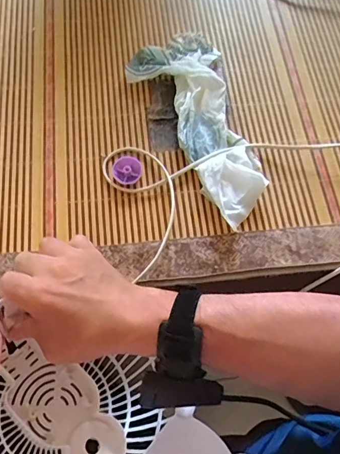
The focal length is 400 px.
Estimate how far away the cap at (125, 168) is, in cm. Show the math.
Endpoints: (112, 170), (143, 170)
Physical size ~ 3.7 cm
Size in pixels = 143 - 112 = 31 px
Distance from the camera = focal length * physical size / size in pixels = 400 * 3.7 / 31 = 47.7 cm
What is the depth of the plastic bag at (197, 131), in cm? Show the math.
Endpoints: (141, 48), (252, 210)
Physical size ~ 24.3 cm
Size in pixels = sqrt((252 - 141)**2 + (210 - 48)**2) = 196 px
Distance from the camera = focal length * physical size / size in pixels = 400 * 24.3 / 196 = 49.6 cm
